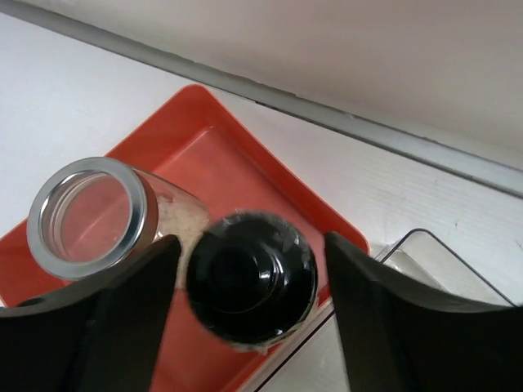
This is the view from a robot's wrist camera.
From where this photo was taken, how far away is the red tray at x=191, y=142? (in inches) 11.4 inches
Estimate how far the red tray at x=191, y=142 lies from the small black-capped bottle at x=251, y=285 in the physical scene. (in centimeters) 19.0 centimeters
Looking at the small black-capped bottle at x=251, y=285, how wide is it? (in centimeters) 5.8 centimeters
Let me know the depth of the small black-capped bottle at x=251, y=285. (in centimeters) 13.1 centimeters
